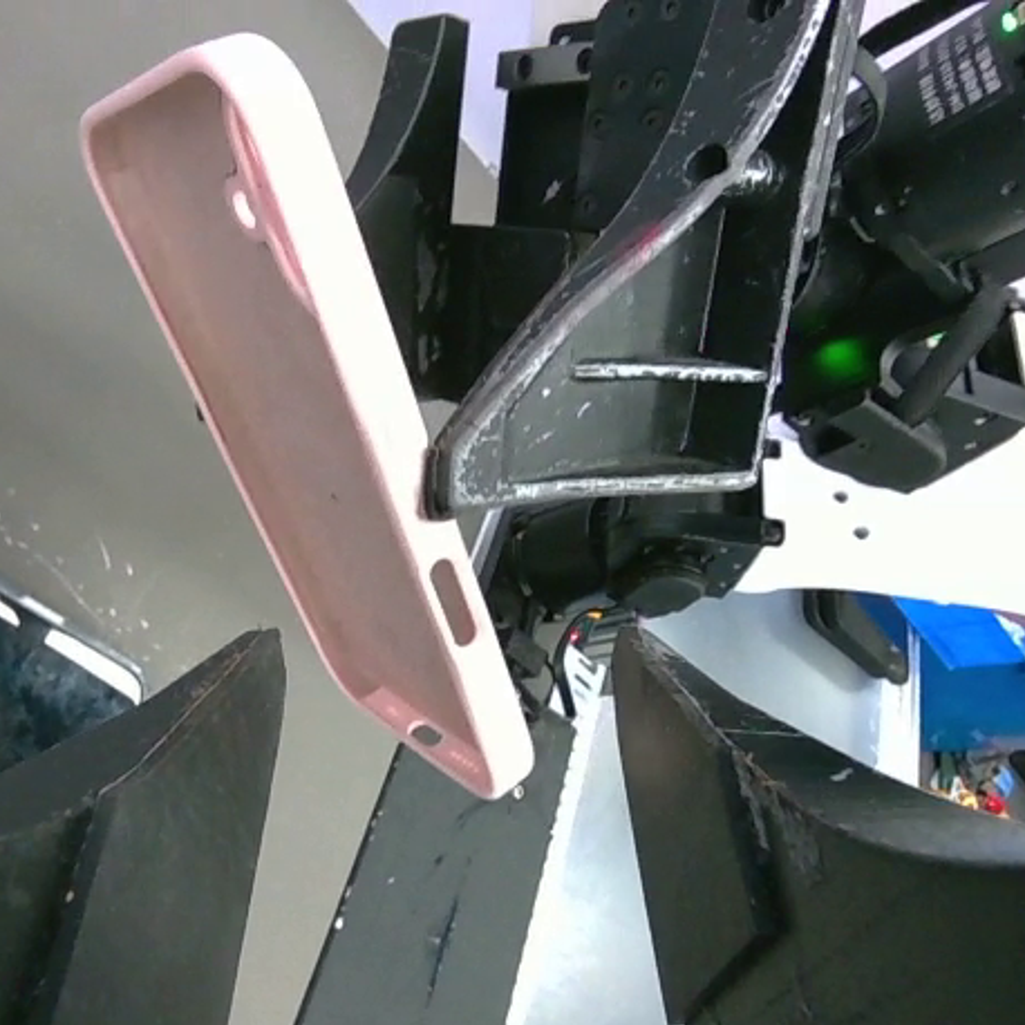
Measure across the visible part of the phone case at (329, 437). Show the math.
Actual span: about 14.5 cm
Edges: (168, 61), (483, 795)
Span in pixels = sqrt((483 - 168)^2 + (795 - 61)^2) = 799 px
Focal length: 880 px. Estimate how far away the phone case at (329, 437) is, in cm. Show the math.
Distance = focal length * actual span / span in pixels = 880 * 14.5 / 799 = 16.0 cm
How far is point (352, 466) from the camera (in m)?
0.157
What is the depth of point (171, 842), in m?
0.092
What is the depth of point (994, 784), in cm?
307.3
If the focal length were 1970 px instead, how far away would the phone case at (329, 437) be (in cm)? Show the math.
Distance = focal length * actual span / span in pixels = 1970 * 14.5 / 799 = 35.8 cm
